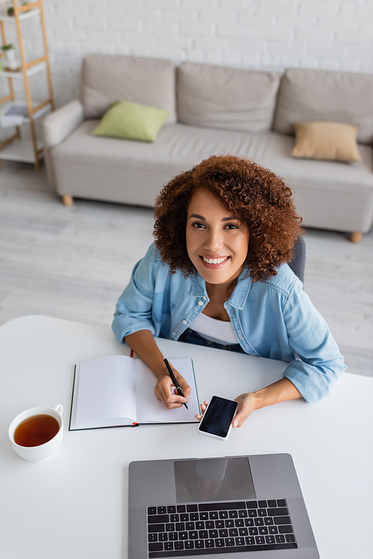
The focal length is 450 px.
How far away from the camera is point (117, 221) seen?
9.91 feet

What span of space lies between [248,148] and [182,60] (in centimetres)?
95

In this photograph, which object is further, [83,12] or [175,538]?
[83,12]

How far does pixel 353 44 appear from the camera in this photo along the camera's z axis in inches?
119

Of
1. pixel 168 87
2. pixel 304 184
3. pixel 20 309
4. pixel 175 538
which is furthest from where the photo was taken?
pixel 168 87

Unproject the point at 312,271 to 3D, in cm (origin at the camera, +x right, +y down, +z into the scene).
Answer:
(73, -5, 262)

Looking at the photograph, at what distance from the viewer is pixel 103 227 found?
2.95 m

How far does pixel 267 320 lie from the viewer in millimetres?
1173

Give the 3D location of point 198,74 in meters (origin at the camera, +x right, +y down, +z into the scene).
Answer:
(0.08, -1.41, 3.11)

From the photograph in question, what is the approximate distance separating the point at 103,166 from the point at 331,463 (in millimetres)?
2411

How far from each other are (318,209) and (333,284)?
51cm

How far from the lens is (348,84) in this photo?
2.92 m

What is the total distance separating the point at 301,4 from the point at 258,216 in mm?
2603

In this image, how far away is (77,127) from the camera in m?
3.21

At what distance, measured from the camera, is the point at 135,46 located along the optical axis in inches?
131

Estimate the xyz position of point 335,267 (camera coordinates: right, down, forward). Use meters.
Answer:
(0.87, -0.07, 2.66)

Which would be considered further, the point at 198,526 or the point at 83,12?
the point at 83,12

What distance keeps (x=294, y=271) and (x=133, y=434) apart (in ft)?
2.13

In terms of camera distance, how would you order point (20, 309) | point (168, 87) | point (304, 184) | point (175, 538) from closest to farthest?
point (175, 538)
point (20, 309)
point (304, 184)
point (168, 87)

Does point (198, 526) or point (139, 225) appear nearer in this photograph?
point (198, 526)

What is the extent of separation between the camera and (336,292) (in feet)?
8.12

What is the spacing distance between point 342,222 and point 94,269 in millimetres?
1519

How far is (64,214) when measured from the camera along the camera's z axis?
121 inches
